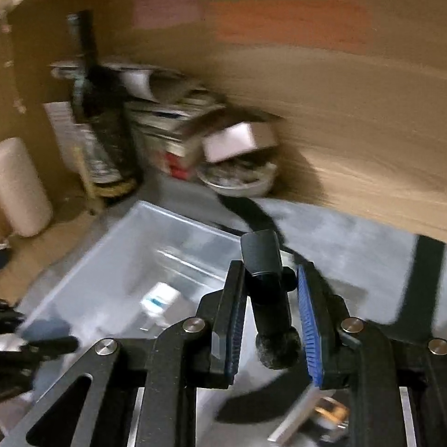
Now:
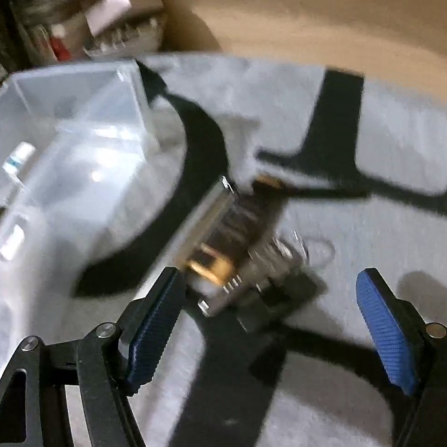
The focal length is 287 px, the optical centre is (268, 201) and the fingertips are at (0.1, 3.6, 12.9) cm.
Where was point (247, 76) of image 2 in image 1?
[353, 237]
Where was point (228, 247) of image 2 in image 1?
[345, 398]
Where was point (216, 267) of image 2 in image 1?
[335, 411]
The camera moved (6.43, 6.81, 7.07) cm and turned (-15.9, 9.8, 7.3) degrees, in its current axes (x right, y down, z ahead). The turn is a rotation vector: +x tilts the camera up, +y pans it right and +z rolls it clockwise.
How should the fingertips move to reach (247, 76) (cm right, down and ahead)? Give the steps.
Same point in image 1: (353, 237)
Lens distortion: too large to triangulate
Depth by eye: about 27.1 cm
Right of the camera: about -2.2 cm
Down from the camera: about -12.7 cm
Offset = (right, down, depth) - fingertips = (-2.2, -12.7, 27.1) - (0.1, 3.6, 12.9) = (-2.3, -16.3, 14.2) cm
Would closing now pinch that exact spot? no
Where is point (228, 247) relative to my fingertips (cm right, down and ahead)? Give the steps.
Same point in image 1: (345, 398)
Lens distortion: too large to triangulate
Depth by eye: about 15.8 cm
Right of the camera = (x - centre x) * depth / focal length = (228 - 268) * 15.8 / 287 = -2.2 cm
Down from the camera = (y - centre y) * depth / focal length = (247 - 201) * 15.8 / 287 = 2.5 cm
Offset = (right, down, depth) - fingertips = (-2.2, 2.5, 15.8) - (0.1, 3.6, 12.9) = (-2.3, -1.1, 2.9) cm
Would closing now pinch that exact spot? no
